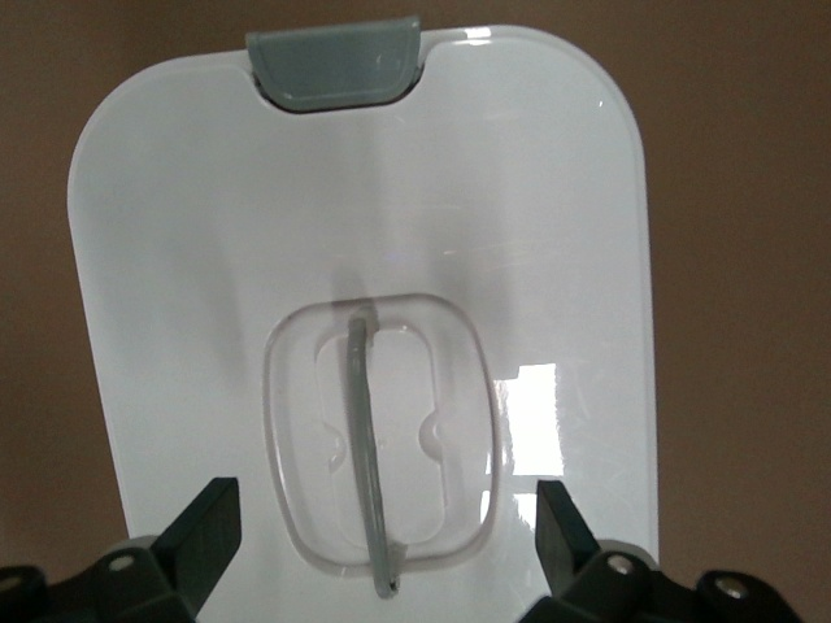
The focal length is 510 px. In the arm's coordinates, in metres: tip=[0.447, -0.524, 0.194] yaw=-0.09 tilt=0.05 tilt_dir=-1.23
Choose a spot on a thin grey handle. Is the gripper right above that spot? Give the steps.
Thin grey handle: pixel (365, 443)
Where the gripper would land: (393, 436)
Offset right in the image ≈ -0.013 m
Offset up in the image ≈ -0.002 m
Image right, in the arm's axes = (cos(yaw), sin(yaw)) = (cos(-0.09), sin(-0.09)) = (0.996, -0.090)
Image up, in the arm's axes = (-sin(yaw), cos(yaw)) = (0.090, 0.996)
Move = offset right * image right + offset up * image up = -0.013 * (0.996, -0.090) + (-0.002) * (0.090, 0.996) = (-0.013, -0.001) m
Target = tip + move = (0.447, -0.524) + (-0.013, -0.001) = (0.434, -0.525) m
Distance to move = sqrt((-0.013)^2 + (-0.001)^2) = 0.013 m
Lined up (within 0.02 m)? 0.013 < 0.02, so yes
